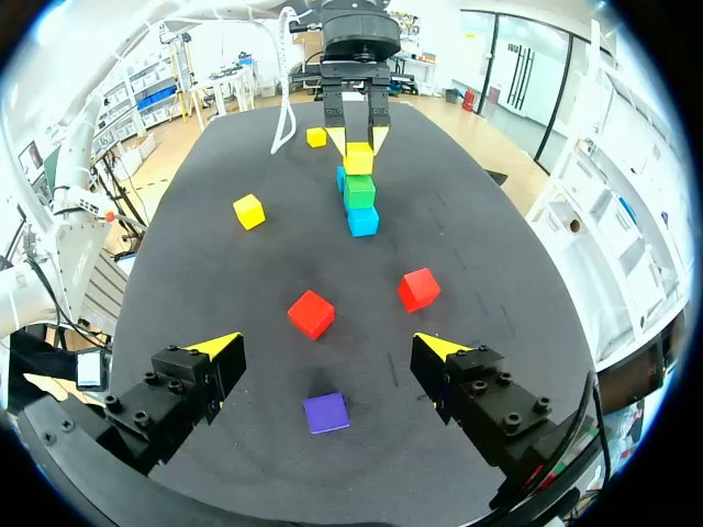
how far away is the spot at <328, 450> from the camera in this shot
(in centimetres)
14.8
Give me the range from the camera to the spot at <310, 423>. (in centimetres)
14.0
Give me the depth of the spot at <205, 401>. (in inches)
2.4
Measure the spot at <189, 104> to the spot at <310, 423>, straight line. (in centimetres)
461.8
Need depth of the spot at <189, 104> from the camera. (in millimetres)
2811
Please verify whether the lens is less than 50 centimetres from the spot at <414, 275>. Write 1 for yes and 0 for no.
1
